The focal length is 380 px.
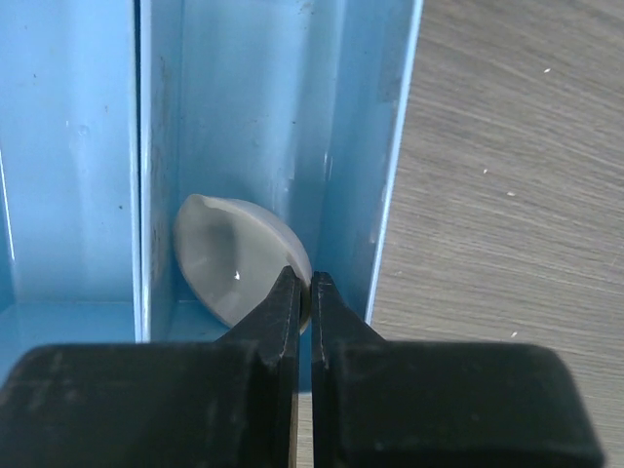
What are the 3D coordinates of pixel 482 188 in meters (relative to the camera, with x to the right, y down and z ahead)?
(0.091, -0.024, 0.206)

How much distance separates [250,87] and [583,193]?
0.644 feet

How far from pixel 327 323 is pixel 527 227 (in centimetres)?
17.8

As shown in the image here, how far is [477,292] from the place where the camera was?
0.23 metres

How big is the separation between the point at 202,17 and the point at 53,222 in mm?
111

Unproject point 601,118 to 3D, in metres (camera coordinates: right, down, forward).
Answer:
(0.158, -0.063, 0.208)

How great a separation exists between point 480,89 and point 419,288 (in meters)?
0.11

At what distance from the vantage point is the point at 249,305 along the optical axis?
6.28 inches

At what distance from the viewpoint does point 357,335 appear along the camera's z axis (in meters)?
0.08

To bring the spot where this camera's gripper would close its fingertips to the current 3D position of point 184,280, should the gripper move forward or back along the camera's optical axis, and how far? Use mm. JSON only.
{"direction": "forward", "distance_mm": 29}

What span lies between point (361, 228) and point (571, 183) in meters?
0.15

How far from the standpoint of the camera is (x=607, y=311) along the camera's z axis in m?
0.25

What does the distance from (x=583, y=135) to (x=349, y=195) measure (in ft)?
0.49

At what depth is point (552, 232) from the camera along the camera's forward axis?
223 mm

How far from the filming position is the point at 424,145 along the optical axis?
19.3cm

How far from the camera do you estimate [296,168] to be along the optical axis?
18.3 cm

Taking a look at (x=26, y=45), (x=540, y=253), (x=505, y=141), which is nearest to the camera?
(x=26, y=45)

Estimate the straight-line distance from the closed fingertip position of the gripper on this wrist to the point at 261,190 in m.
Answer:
0.06

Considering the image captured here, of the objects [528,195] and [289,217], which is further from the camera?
[528,195]

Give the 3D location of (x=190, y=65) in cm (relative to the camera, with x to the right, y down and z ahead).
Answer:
(-5.2, -7.1, 16.2)

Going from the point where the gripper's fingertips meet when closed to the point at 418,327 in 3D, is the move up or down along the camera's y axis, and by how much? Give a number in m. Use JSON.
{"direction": "down", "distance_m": 0.037}

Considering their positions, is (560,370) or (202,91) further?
(202,91)

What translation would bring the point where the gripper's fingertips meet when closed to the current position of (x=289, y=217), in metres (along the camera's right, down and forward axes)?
(-0.009, -0.026, 0.040)

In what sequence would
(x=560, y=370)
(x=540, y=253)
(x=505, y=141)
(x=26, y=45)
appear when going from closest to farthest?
(x=560, y=370)
(x=26, y=45)
(x=505, y=141)
(x=540, y=253)

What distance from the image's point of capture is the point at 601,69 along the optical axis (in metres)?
0.20

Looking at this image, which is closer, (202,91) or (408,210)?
(202,91)

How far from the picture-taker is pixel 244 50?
0.16m
